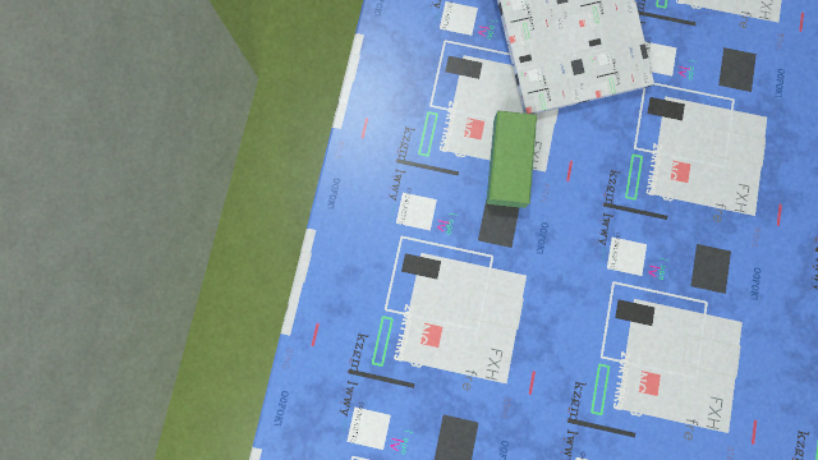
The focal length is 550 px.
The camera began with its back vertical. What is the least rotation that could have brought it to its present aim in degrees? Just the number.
81

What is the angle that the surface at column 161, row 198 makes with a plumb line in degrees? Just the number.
0

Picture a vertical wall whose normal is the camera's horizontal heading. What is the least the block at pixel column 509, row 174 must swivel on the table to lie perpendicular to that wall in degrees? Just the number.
6

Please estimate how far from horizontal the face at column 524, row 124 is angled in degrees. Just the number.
0

